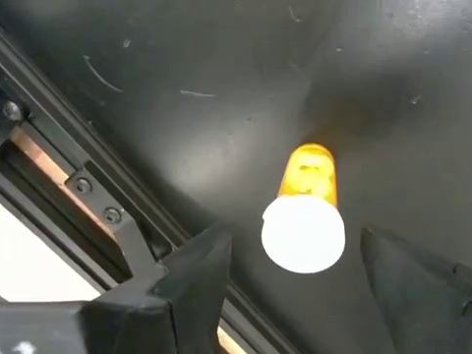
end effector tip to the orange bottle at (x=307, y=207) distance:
11 millimeters
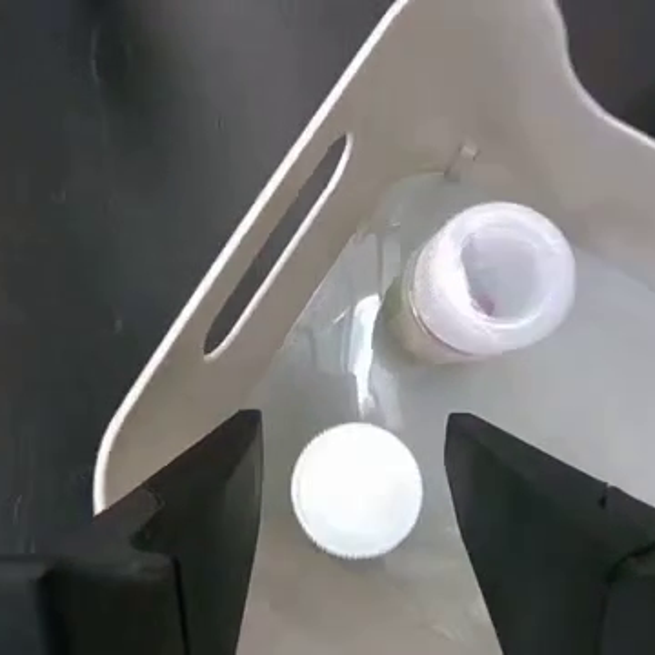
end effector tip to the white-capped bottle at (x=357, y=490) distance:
18 millimeters
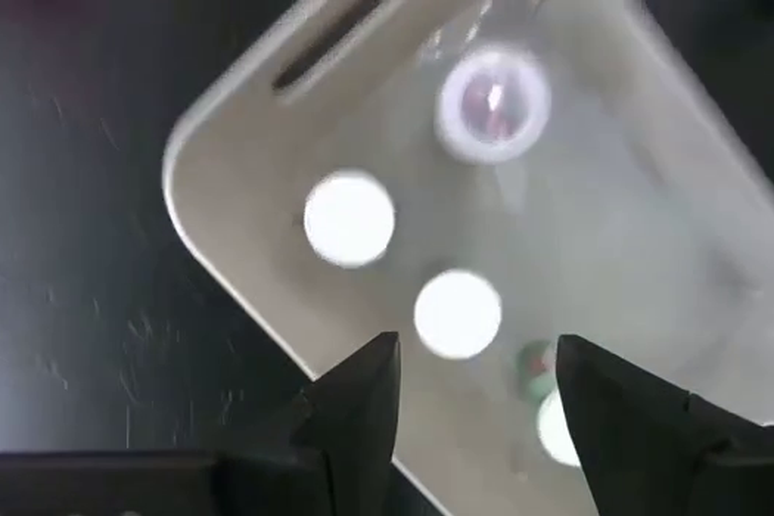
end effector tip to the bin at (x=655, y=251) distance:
131 millimeters
